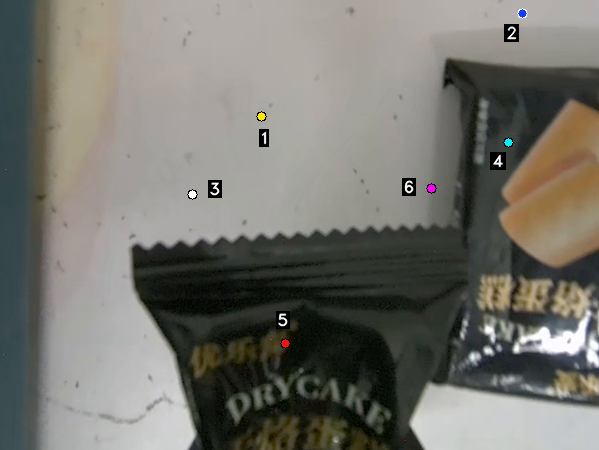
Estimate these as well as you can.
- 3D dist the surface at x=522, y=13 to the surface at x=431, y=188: 0.042 m
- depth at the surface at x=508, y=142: 0.101 m
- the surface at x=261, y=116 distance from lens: 0.118 m
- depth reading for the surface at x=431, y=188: 0.119 m
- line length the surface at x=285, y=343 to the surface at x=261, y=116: 0.065 m
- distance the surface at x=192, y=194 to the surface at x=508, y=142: 0.076 m
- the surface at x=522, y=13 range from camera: 0.106 m
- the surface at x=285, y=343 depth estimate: 0.067 m
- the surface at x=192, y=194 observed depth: 0.125 m
